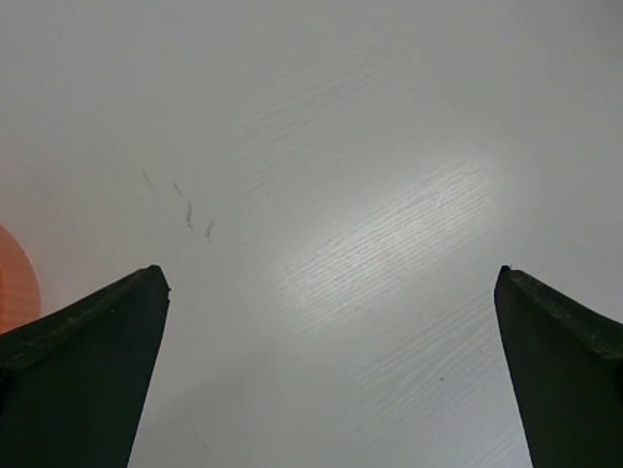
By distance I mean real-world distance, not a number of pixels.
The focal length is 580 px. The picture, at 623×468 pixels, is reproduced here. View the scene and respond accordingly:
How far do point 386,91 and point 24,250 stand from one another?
283 mm

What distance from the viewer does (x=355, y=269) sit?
0.423m

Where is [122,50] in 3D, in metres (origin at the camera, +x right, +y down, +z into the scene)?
(-0.137, -0.134, 0.423)

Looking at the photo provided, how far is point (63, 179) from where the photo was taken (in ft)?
1.318

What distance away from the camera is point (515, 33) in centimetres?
47.9

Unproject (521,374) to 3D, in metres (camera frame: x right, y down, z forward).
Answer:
(0.047, 0.032, 0.127)

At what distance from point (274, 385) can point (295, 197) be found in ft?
0.437

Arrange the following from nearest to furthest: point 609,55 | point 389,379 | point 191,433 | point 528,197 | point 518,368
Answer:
1. point 518,368
2. point 191,433
3. point 389,379
4. point 528,197
5. point 609,55

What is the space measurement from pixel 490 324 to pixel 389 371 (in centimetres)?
8.7

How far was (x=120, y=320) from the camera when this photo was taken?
12.5 cm

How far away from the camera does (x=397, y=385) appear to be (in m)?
0.413

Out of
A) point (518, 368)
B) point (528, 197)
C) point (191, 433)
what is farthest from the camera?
point (528, 197)

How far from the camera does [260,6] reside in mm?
445

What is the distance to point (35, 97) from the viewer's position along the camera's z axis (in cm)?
40.8

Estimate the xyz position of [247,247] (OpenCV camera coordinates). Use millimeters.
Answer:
(-45, 9, 413)

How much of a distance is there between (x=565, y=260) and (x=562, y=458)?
0.383 m

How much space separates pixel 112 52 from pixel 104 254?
0.147 m

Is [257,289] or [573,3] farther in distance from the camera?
[573,3]

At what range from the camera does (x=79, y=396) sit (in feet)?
0.353

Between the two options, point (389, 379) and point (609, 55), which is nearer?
point (389, 379)

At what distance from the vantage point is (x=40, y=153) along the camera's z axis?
0.402 meters

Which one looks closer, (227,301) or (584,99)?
(227,301)

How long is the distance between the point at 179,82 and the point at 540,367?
369mm
